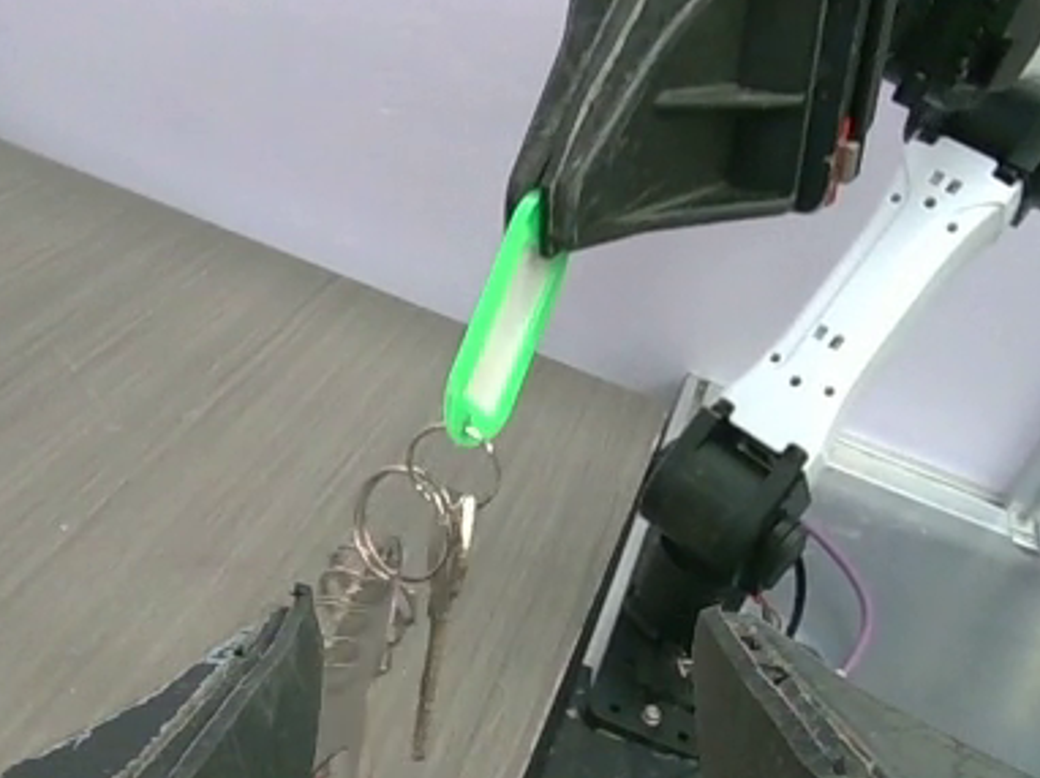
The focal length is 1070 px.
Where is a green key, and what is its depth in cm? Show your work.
Location: (518, 300)
Edges: (460, 445), (541, 240)
Size in pixels = √((541 − 460)² + (445 − 240)²) = 220 px
True size ≈ 3.9 cm
Depth = focal length × true size / size in pixels = 1070 × 3.9 / 220 = 19.0 cm
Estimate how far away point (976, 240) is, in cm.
54.7
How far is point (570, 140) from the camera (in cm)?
18.9
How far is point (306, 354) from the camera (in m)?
0.786
